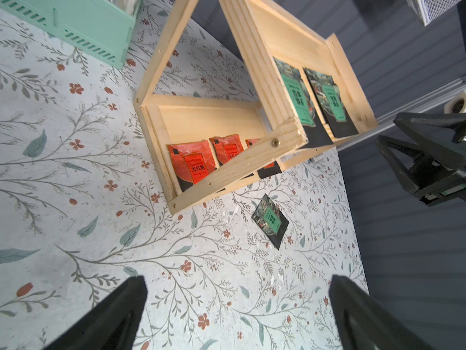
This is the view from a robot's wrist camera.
Query: How far to go forward till I'm level with the green label at pixel (x=329, y=91)?
Result: 8.3 inches or so.
Query: Relative to my gripper, is the green label at pixel (x=329, y=91) on the left or the right?
Result: Should be right.
